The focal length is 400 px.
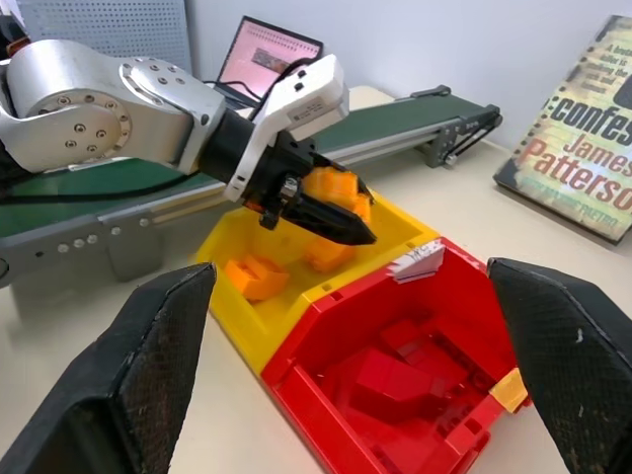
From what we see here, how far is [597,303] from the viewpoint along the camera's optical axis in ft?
0.234

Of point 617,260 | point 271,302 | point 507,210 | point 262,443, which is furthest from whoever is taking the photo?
point 507,210

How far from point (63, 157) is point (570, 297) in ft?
0.862

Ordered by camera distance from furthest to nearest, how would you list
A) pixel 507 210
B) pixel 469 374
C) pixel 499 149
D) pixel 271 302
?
1. pixel 499 149
2. pixel 507 210
3. pixel 271 302
4. pixel 469 374

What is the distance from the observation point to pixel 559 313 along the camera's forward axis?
0.075m

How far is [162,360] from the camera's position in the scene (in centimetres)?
6.9

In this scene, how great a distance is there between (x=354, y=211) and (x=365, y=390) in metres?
0.132

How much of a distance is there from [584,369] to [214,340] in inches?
11.40

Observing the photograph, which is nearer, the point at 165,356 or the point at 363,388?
the point at 165,356

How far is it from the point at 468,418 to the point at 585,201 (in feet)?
1.277

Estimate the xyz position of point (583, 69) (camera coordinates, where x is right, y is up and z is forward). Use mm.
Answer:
(351, 220, 521)

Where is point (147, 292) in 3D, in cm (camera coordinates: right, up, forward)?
(-3.2, -1.1, 7.6)

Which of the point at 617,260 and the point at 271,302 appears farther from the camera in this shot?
the point at 617,260

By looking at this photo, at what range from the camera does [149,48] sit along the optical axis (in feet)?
4.248

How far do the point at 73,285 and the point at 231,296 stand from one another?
0.522ft

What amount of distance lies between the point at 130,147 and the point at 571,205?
49.6 centimetres

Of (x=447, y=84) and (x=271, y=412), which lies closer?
(x=271, y=412)

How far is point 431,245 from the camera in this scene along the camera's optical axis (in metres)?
0.318

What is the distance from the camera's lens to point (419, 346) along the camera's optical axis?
0.314 m

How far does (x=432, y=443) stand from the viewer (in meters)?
0.264

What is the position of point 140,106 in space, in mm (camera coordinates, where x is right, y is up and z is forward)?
(-109, 81, 244)

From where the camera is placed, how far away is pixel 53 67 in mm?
222

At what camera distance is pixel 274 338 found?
10.48 inches
